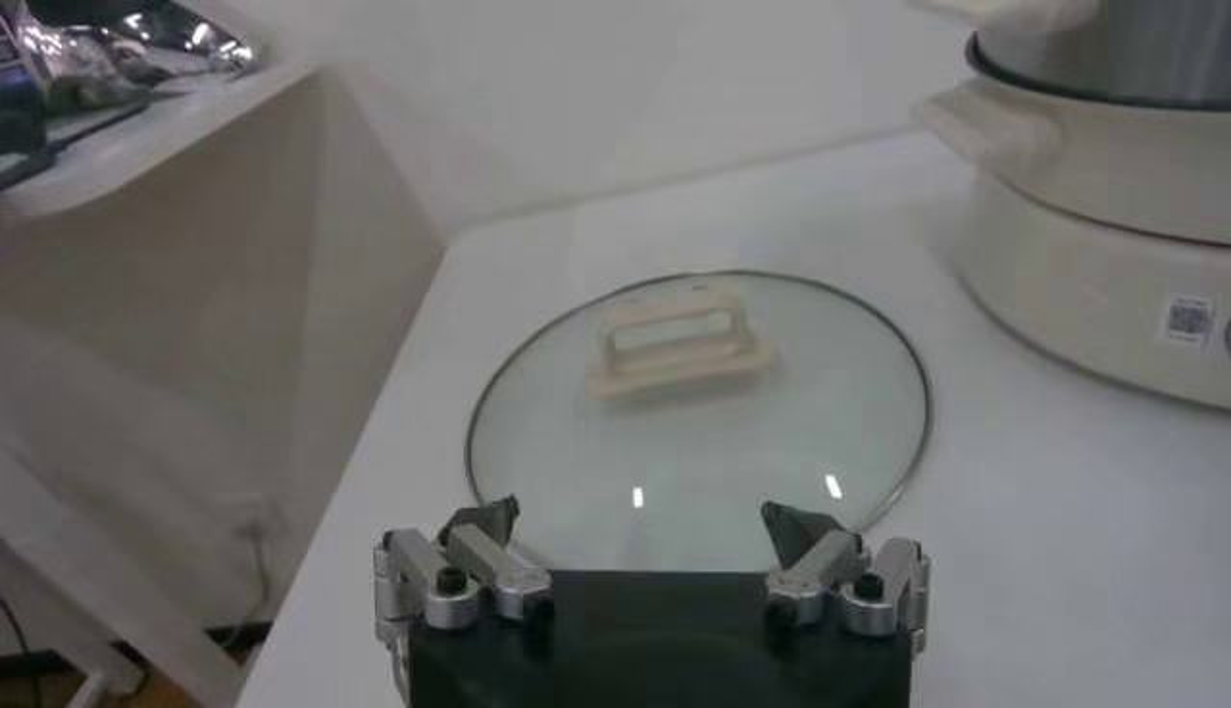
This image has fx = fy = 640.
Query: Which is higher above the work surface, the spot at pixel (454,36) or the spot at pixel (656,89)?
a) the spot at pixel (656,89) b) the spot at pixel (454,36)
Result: b
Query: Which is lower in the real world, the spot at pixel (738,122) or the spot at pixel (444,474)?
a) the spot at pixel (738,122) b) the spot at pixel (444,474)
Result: b
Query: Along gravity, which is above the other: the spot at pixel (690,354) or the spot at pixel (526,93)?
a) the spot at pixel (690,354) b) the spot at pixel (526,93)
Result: b
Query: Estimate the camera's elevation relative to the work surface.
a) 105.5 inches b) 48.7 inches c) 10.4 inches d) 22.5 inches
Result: c
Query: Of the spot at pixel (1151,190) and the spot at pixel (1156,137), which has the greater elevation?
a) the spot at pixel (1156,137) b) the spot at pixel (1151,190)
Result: a
